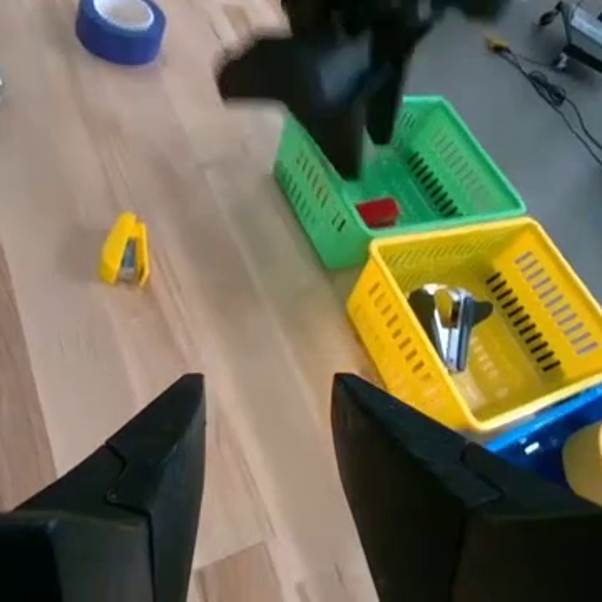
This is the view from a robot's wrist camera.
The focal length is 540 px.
**left or right of the jaws: the yellow basket at (550, 348)**
Right.

**How close are the fingertips to the green basket at (435, 169), distance-wise (cm)?**
36.3 cm.

**Question for the scene: gripper goes 11 cm ahead in its facing direction — is the yellow basket at (550, 348) still beyond it? (yes/no)**
Yes.

